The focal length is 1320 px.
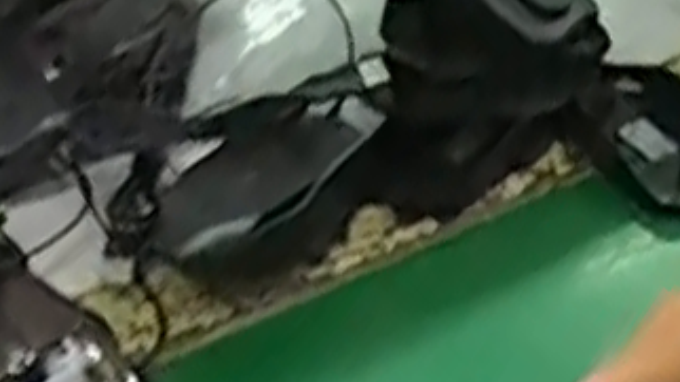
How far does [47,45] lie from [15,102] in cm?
7.6

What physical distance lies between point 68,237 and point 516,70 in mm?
216

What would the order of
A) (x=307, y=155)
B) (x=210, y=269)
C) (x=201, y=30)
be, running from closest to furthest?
1. (x=210, y=269)
2. (x=307, y=155)
3. (x=201, y=30)

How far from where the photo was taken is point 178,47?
0.648m

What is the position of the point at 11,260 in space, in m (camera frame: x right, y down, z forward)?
(-0.136, 0.029, 0.561)

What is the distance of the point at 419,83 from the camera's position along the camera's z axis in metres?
0.602

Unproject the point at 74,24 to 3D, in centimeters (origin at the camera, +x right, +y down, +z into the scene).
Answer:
(-12.8, -8.1, 65.2)

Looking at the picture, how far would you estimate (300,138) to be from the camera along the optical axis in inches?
22.87

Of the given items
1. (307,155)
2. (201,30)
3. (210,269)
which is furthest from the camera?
(201,30)

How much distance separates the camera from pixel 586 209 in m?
0.626

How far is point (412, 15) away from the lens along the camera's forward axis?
606mm

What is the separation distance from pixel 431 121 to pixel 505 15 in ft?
0.197

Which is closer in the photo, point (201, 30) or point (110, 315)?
point (110, 315)

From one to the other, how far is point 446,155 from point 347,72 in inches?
2.57

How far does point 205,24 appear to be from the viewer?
0.644 m

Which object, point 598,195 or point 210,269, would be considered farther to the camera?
point 598,195

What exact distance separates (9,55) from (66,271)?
0.127 metres

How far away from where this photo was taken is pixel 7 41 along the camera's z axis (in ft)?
2.159

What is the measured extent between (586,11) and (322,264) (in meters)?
0.178

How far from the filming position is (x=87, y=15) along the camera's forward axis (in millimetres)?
653

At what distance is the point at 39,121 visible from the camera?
57.7cm

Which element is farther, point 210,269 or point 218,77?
point 218,77

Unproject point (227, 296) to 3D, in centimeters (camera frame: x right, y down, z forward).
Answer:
(-4.6, 4.3, 54.4)
